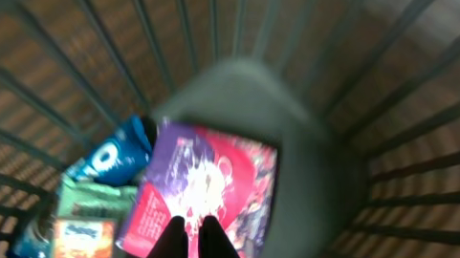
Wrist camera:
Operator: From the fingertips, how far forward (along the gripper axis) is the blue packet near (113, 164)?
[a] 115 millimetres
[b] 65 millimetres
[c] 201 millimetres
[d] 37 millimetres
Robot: c
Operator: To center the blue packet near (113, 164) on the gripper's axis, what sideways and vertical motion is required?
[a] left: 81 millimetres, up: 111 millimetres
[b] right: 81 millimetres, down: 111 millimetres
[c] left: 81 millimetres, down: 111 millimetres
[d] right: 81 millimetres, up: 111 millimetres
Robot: c
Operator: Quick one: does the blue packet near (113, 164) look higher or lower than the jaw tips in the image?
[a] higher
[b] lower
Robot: a
